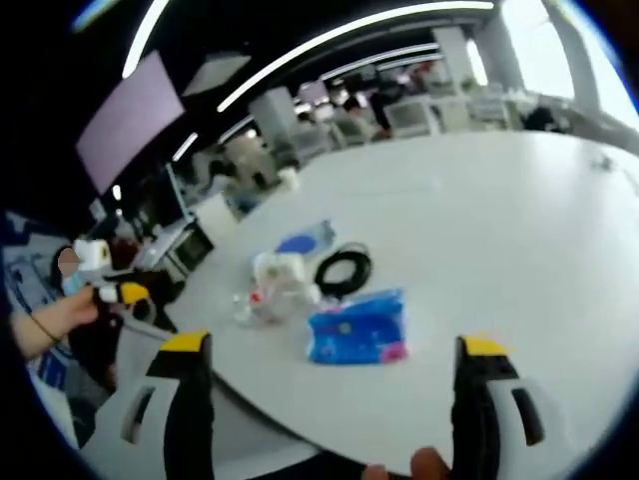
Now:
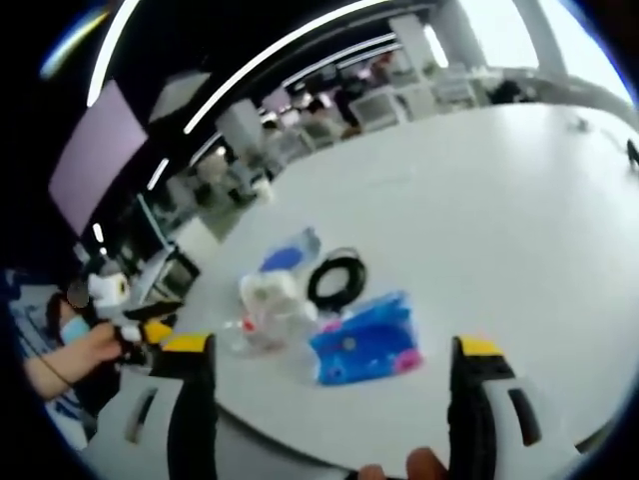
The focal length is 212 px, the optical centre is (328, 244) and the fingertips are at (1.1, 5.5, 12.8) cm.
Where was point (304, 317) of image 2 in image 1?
[308, 299]
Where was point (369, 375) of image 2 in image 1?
[359, 360]
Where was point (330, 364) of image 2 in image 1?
[324, 344]
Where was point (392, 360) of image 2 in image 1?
[380, 349]
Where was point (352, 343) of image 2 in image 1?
[348, 328]
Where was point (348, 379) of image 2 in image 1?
[338, 360]
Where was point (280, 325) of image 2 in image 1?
[285, 302]
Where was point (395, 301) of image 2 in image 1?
[393, 297]
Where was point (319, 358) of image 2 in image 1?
[314, 337]
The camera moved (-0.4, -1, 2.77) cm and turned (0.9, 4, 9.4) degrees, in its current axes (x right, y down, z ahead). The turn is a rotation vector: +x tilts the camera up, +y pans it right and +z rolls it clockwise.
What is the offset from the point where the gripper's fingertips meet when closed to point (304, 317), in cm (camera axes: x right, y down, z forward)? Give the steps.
Same point in image 1: (308, 299)
Lens distortion: too large to triangulate
Estimated depth ≈ 31.1 cm
Right of the camera ≈ -3.7 cm
Down from the camera ≈ 11.2 cm
From the fingertips = (right, down, depth) − fingertips = (-3.7, 11.2, 31.1) − (1.1, 5.5, 12.8) = (-4.8, 5.7, 18.3) cm
Is that point where the fingertips would close? no
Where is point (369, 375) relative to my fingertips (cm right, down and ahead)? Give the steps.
Same point in image 1: (359, 360)
Lens distortion: too large to triangulate
Estimated depth ≈ 20.8 cm
Right of the camera ≈ 4.7 cm
Down from the camera ≈ 15.1 cm
From the fingertips = (right, down, depth) − fingertips = (4.7, 15.1, 20.8) − (1.1, 5.5, 12.8) = (3.6, 9.6, 8.0) cm
Is that point where the fingertips would close? no
